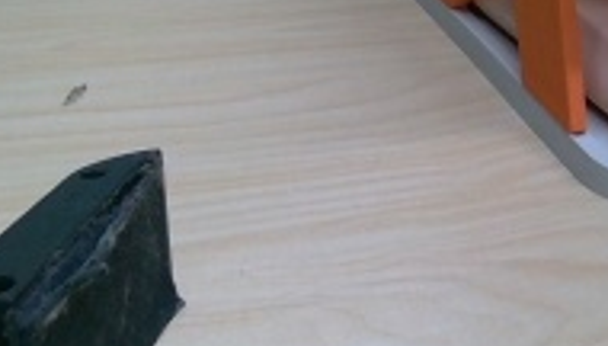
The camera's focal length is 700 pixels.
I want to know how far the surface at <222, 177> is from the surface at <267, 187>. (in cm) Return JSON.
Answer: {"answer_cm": 1.6}
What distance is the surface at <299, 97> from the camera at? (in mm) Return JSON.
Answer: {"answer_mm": 287}
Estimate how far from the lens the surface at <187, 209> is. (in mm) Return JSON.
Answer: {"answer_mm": 231}
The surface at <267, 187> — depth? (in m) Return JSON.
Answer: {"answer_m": 0.241}
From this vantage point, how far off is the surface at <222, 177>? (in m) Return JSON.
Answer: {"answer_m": 0.244}
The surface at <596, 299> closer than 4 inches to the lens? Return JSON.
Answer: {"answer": false}
